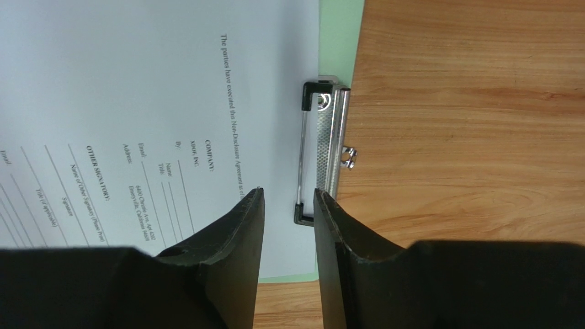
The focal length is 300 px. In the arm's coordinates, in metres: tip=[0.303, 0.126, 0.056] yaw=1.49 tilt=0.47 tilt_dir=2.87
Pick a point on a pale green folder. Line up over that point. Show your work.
Pale green folder: pixel (341, 34)
Going straight down, the gripper lands at: (282, 163)
Offset right in the picture ≈ 0.034 m
Offset up in the picture ≈ 0.075 m
Picture right, in the arm's axes = (cos(yaw), sin(yaw)) = (cos(1.49), sin(1.49)) = (0.081, 0.997)
Picture up, in the arm's axes = (-sin(yaw), cos(yaw)) = (-0.997, 0.081)
Move = offset right · picture right + offset up · picture up = 0.034 · (0.081, 0.997) + 0.075 · (-0.997, 0.081) = (-0.072, 0.040) m
Target = tip + move = (0.303, 0.126) + (-0.072, 0.040) = (0.231, 0.166) m
Distance to move = √((-0.072)² + 0.040²) = 0.082 m
Already lined up (within 0.02 m)? 0.082 ≥ 0.02, so no
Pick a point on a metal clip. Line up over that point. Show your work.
Metal clip: pixel (322, 151)
Going straight down, the gripper lands at: (282, 163)
Offset right in the picture ≈ 0.026 m
Offset up in the picture ≈ 0.008 m
Picture right, in the arm's axes = (cos(yaw), sin(yaw)) = (cos(1.49), sin(1.49)) = (0.081, 0.997)
Picture up, in the arm's axes = (-sin(yaw), cos(yaw)) = (-0.997, 0.081)
Move = offset right · picture right + offset up · picture up = 0.026 · (0.081, 0.997) + 0.008 · (-0.997, 0.081) = (-0.006, 0.027) m
Target = tip + move = (0.303, 0.126) + (-0.006, 0.027) = (0.297, 0.153) m
Distance to move = √((-0.006)² + 0.027²) = 0.028 m
Already lined up (within 0.02 m)? 0.028 ≥ 0.02, so no
